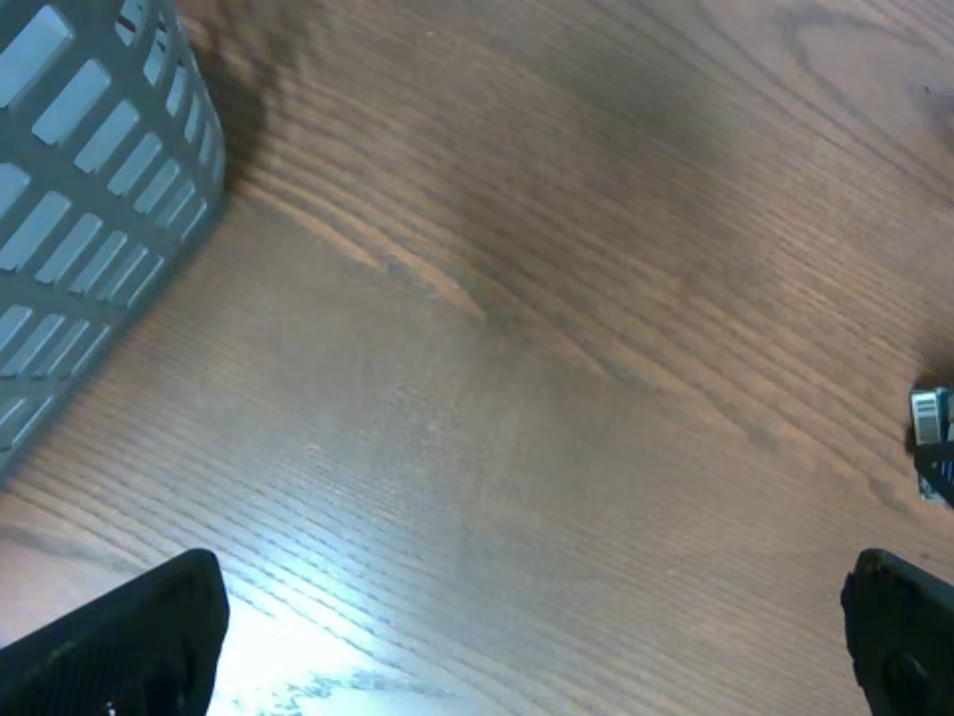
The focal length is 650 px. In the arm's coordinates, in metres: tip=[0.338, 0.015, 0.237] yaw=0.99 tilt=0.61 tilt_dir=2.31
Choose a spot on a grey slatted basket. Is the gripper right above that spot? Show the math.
Grey slatted basket: pixel (58, 136)
Where the gripper would land: (443, 487)
Error right in the picture ≈ -0.114 m
Error up in the picture ≈ 0.103 m
Picture right, in the arm's axes = (cos(yaw), sin(yaw)) = (cos(0.99), sin(0.99)) = (0.549, 0.836)
Picture up, in the arm's axes = (-sin(yaw), cos(yaw)) = (-0.836, 0.549)
Move = error right × picture right + error up × picture up = -0.114 × (0.549, 0.836) + 0.103 × (-0.836, 0.549) = (-0.149, -0.039) m
Goal = tip + move = (0.338, 0.015) + (-0.149, -0.039) = (0.189, -0.024) m
Length of the move = √((-0.149)² + (-0.039)²) = 0.154 m
Lined up (within 0.02 m)? 0.154 ≥ 0.02, so no
